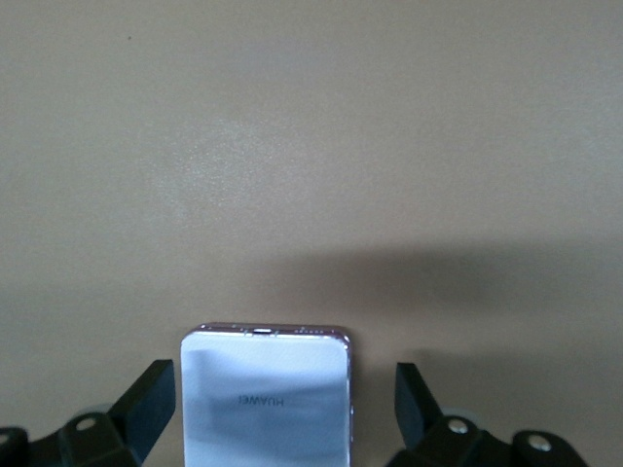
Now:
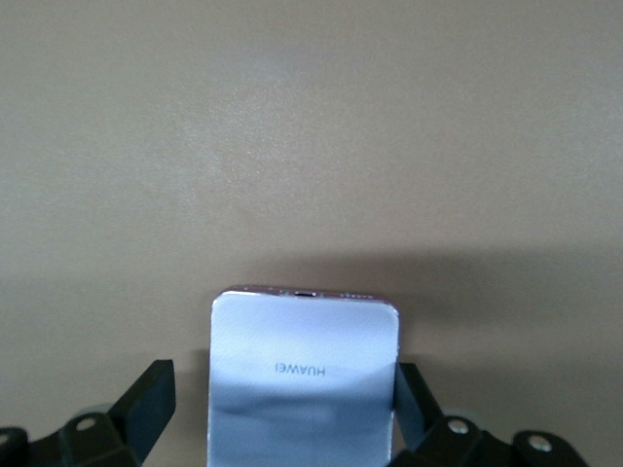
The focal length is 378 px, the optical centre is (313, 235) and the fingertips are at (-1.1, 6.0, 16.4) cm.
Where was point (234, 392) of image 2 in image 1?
[204, 423]
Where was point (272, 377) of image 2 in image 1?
[236, 408]
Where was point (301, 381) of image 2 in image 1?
[263, 410]
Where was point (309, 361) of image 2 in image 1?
[269, 392]
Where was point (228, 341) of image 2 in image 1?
[196, 376]
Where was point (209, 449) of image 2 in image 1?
out of view
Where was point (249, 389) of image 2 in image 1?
[218, 420]
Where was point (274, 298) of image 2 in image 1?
[234, 336]
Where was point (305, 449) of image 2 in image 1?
out of view
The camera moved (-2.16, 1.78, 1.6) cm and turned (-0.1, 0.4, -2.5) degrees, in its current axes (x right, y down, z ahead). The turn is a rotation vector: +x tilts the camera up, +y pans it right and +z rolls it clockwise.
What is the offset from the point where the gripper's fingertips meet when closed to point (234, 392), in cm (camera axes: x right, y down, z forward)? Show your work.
Same point in image 1: (204, 423)
Lens distortion: small
Corrected for the turn = (204, 423) rotated by (0.1, -0.4, 2.5) degrees = (193, 418)
Shift in x = 193 - 234 = -41 px
Pixels from centre = 193 - 313 = -120 px
Depth = (focal length · move right - pixels from centre · move ahead) / shift = (378 · (-2.16) - (-120) · 1.6) / (-41) = (-816.48 - (-192)) / (-41) = -624.48 / (-41) = 15.2 cm
Right of the camera = (x - centre x) · depth / focal length = (234 - 313) · 15.2 / 378 = -3.2 cm
Down from the camera = (y - centre y) · depth / focal length = (392 - 235) · 15.2 / 378 = 6.3 cm
Offset = (right, down, depth) - fingertips = (-3.2, 6.3, 15.2) - (-1.1, 6.0, 16.4) = (-2.1, 0.3, -1.2) cm
If I closed now, would that point be between the fingertips? maybe
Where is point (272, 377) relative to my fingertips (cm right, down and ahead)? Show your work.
Same point in image 1: (236, 408)
Lens distortion: small
Corrected for the turn = (236, 408) rotated by (0.1, -0.4, 2.5) degrees = (226, 404)
Shift in x = 226 - 272 = -46 px
Pixels from centre = 226 - 313 = -87 px
Depth = (focal length · move right - pixels from centre · move ahead) / shift = (378 · (-2.16) - (-87) · 1.6) / (-46) = (-816.48 - (-139.2)) / (-46) = -677.28 / (-46) = 14.7 cm
Right of the camera = (x - centre x) · depth / focal length = (272 - 313) · 14.7 / 378 = -1.6 cm
Down from the camera = (y - centre y) · depth / focal length = (377 - 235) · 14.7 / 378 = 5.5 cm
Offset = (right, down, depth) - fingertips = (-1.6, 5.5, 14.7) - (-1.1, 6.0, 16.4) = (-0.5, -0.5, -1.7) cm
If I closed now, would that point be between the fingertips? yes
